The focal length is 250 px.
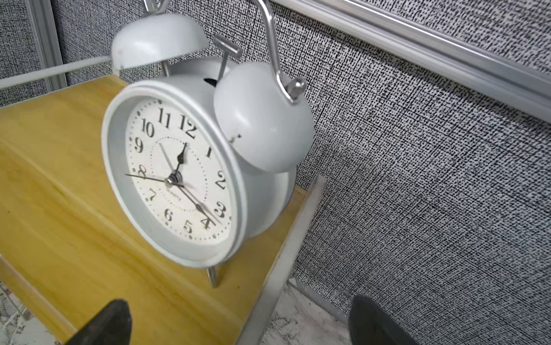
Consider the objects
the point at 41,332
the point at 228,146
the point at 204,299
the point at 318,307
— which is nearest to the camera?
the point at 228,146

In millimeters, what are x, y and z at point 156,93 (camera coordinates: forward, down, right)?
(112, -34, -56)

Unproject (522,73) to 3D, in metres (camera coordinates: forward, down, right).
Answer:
(0.290, -0.092, 0.242)

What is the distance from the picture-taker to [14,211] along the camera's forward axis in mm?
153

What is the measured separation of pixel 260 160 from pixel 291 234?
0.12 metres

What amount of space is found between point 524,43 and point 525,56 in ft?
0.04

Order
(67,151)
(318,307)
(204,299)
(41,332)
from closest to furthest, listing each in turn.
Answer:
(204,299), (67,151), (41,332), (318,307)

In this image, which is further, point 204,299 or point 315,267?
point 315,267

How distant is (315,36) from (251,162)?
328mm

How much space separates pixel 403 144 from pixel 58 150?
0.42m

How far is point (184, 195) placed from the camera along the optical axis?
144mm

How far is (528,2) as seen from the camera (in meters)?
0.28

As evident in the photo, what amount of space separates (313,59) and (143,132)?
31.4cm

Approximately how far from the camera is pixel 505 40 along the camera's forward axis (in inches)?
11.58

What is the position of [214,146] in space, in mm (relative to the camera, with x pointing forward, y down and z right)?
(107, -10, -27)

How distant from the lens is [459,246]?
0.43 meters

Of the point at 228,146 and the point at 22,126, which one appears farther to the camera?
the point at 22,126

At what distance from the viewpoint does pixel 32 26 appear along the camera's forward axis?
0.56m

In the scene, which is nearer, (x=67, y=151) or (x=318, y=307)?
(x=67, y=151)

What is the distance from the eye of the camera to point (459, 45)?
295mm

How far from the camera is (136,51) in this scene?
112 mm

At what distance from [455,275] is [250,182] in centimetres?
47.5

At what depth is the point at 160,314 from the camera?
0.15 metres
